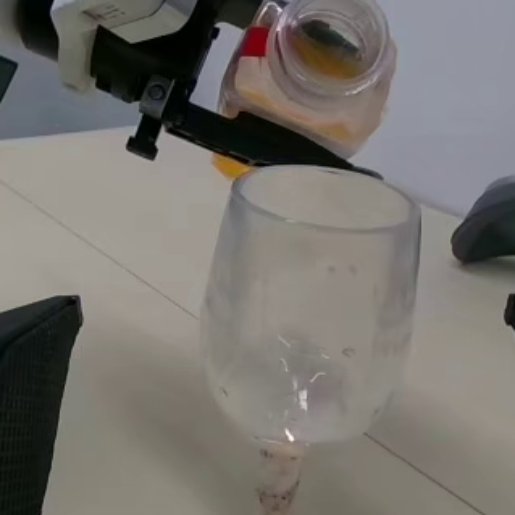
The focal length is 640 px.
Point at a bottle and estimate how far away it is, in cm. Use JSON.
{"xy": [312, 68], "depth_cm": 20.7}
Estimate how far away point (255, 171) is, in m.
0.195
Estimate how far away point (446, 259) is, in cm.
59.7
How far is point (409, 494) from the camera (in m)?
0.322
